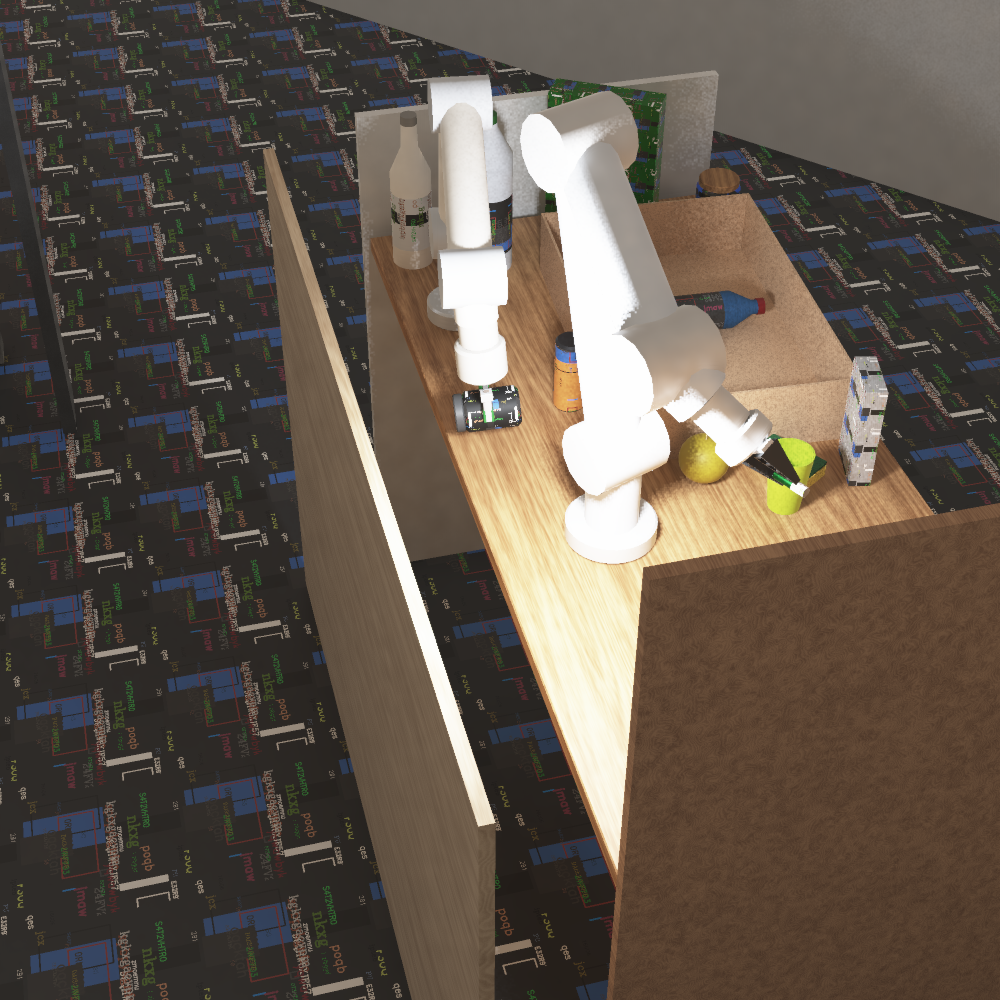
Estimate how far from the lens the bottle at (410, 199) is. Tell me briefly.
The depth is 3.0 m.
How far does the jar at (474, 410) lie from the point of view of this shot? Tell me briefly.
Somewhere near 2.6 m.
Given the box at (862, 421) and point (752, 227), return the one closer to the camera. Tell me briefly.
I'd say the box at (862, 421).
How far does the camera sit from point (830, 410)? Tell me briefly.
Around 2.7 m.
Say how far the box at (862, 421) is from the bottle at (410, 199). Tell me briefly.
I'd say 1.0 m.
